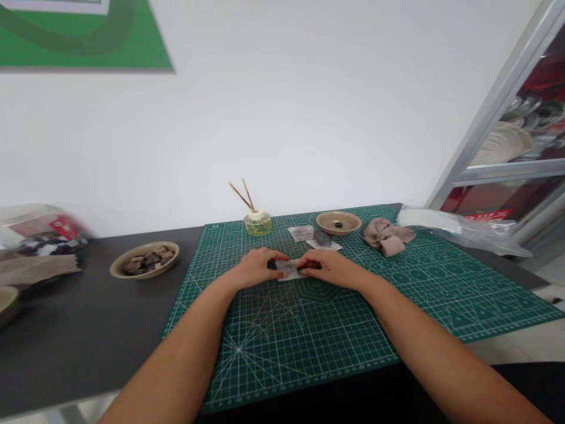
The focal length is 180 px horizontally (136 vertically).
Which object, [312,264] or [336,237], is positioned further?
[336,237]

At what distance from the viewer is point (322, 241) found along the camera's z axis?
439mm

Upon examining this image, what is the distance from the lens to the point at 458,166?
53.3 cm

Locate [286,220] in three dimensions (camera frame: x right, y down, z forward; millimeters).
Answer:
(15, 36, 552)

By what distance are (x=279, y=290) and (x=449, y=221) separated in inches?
17.86

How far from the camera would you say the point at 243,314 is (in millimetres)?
292

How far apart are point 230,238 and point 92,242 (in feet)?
1.226

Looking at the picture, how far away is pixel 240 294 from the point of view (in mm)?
327

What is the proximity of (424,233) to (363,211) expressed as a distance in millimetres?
179

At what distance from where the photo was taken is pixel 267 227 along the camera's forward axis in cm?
49.6

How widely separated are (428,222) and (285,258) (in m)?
0.375

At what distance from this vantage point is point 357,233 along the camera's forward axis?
464 millimetres

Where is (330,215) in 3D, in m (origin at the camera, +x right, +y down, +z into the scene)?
(0.128, 0.014, 0.480)

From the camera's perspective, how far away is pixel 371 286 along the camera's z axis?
0.870 feet

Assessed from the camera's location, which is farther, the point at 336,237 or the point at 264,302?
the point at 336,237

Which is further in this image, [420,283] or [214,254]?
[214,254]

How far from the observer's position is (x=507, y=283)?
30.4 cm

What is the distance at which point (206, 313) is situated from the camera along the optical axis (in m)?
0.242

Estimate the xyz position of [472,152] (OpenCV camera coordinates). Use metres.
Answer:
(0.552, -0.230, 0.500)

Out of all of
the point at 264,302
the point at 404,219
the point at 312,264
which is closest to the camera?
the point at 264,302

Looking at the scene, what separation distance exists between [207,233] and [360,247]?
39.9 cm

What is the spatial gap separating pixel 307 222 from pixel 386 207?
289 mm

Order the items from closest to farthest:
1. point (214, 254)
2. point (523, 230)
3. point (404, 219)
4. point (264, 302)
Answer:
point (264, 302) < point (214, 254) < point (404, 219) < point (523, 230)
